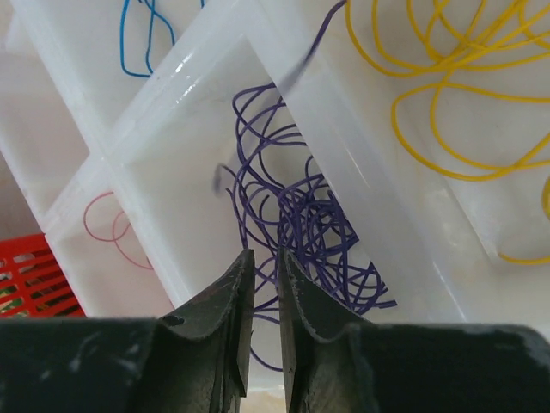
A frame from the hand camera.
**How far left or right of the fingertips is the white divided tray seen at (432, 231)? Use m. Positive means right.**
+0.054

